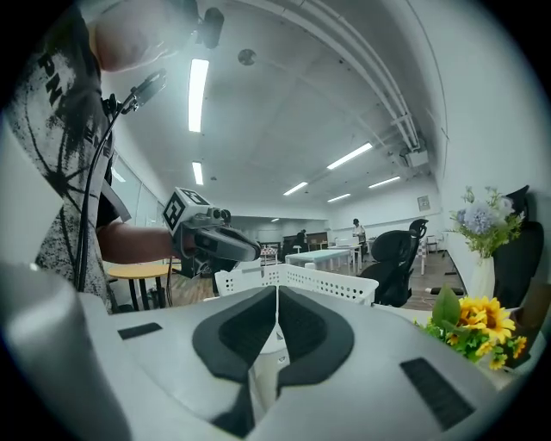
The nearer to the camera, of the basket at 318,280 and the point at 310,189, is the basket at 318,280.
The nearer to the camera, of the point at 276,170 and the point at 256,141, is the point at 256,141.
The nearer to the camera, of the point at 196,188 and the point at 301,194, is the point at 196,188.
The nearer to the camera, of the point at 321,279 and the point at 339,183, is the point at 321,279.
